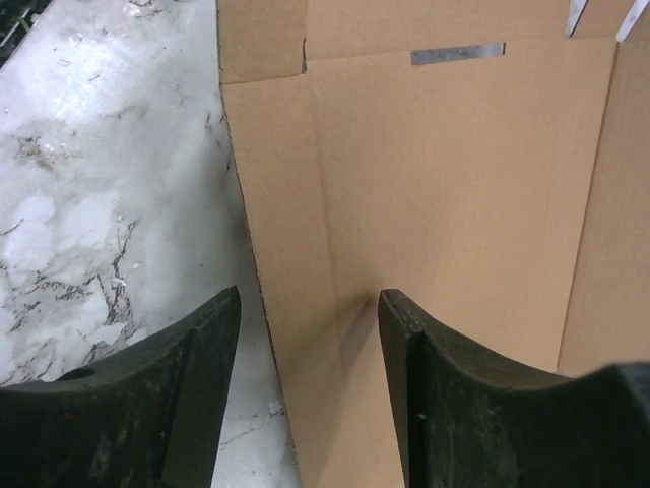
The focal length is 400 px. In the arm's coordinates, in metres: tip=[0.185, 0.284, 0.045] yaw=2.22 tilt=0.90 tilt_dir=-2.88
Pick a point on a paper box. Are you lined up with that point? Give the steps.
Paper box: pixel (447, 202)
Where the gripper would land if lowered vertically: (308, 294)
Error right in the picture ≈ 0.059 m
Error up in the picture ≈ 0.034 m
Picture right, in the arm's axes = (cos(yaw), sin(yaw)) = (cos(2.22), sin(2.22)) = (-0.605, 0.797)
Picture up, in the arm's axes = (-sin(yaw), cos(yaw)) = (-0.797, -0.605)
Move = error right × picture right + error up × picture up = 0.059 × (-0.605, 0.797) + 0.034 × (-0.797, -0.605) = (-0.063, 0.026) m
Goal = tip + move = (0.185, 0.284) + (-0.063, 0.026) = (0.122, 0.310) m
Distance to move = √((-0.063)² + 0.026²) = 0.068 m
Lined up (within 0.02 m)? 0.068 ≥ 0.02, so no
